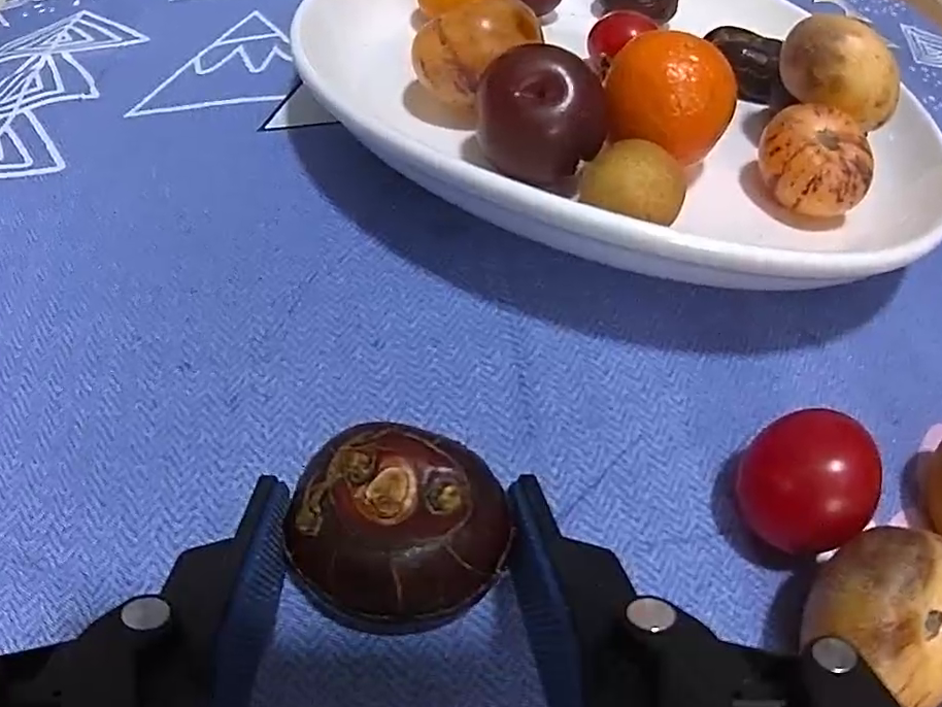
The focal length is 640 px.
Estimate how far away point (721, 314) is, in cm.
15.9
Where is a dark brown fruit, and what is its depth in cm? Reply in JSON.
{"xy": [400, 524], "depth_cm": 10.0}
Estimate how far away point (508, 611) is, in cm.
11.3
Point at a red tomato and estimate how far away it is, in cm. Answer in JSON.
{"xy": [812, 477], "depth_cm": 10.2}
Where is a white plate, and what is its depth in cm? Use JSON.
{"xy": [354, 26], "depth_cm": 22.2}
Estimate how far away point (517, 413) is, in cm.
14.2
